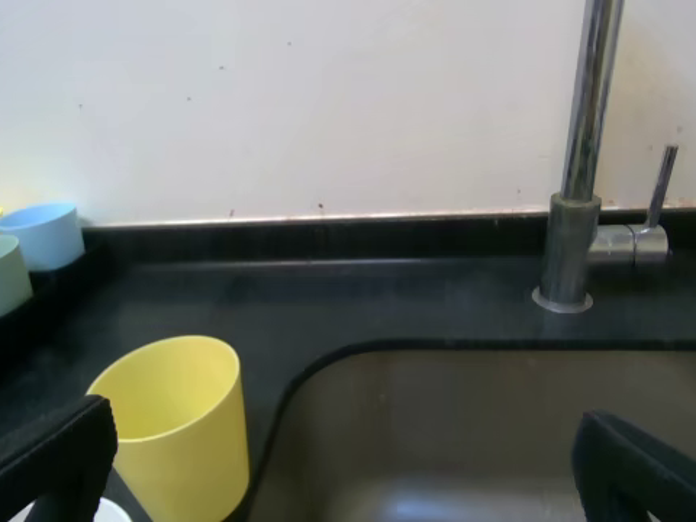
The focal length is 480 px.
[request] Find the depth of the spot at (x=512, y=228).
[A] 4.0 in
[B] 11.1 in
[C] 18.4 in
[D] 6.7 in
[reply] C
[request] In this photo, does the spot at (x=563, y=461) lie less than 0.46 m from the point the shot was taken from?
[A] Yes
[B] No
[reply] A
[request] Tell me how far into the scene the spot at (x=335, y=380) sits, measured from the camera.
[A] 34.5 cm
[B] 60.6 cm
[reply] A
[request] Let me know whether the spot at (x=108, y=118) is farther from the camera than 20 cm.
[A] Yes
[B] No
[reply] A
